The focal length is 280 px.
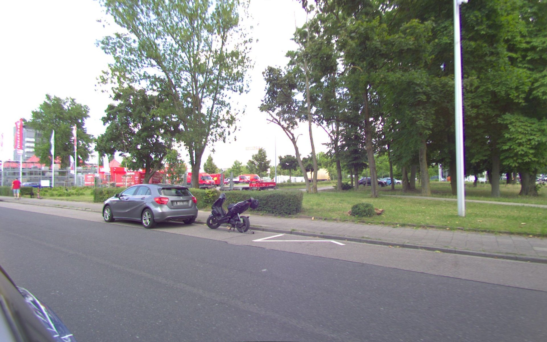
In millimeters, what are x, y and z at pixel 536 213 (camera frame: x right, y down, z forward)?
(9070, 1415, 9631)

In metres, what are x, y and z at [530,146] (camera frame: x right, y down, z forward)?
(12.96, -1.16, 14.07)

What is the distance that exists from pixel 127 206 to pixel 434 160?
2009cm

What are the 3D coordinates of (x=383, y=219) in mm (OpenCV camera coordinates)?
(3700, 1560, 9234)

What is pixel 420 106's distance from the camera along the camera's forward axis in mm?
14016

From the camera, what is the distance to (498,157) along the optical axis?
17765 mm

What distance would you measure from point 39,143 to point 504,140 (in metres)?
84.1

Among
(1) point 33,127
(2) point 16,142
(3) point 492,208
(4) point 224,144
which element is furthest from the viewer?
(1) point 33,127

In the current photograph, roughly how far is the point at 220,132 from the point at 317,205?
1433cm

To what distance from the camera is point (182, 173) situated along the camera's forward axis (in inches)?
828

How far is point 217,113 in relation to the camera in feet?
93.2

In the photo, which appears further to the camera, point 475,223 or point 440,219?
point 440,219

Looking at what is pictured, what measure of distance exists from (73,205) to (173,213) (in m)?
13.8

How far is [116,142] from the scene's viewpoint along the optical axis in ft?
88.7

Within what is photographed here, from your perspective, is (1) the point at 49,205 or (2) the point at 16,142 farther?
(2) the point at 16,142

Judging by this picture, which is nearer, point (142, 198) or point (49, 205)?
point (142, 198)

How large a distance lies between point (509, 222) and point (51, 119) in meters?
80.9

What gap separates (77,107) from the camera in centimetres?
6849

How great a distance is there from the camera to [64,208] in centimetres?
1729

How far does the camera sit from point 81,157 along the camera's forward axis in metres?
78.2

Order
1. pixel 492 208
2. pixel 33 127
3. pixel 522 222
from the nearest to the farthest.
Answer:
pixel 522 222
pixel 492 208
pixel 33 127

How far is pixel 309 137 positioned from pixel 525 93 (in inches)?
578

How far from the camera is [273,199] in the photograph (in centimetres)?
1120
